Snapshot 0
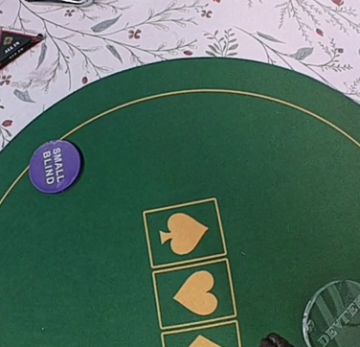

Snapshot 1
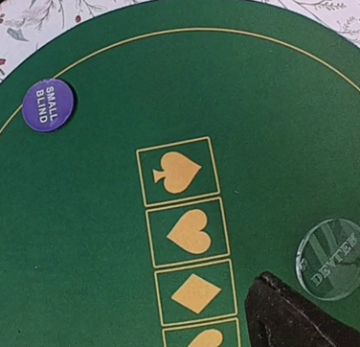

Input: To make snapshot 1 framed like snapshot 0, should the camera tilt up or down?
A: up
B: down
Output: A
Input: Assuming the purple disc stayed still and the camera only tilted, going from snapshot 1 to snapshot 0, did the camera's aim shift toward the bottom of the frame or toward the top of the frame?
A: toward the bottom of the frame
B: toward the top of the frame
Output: B
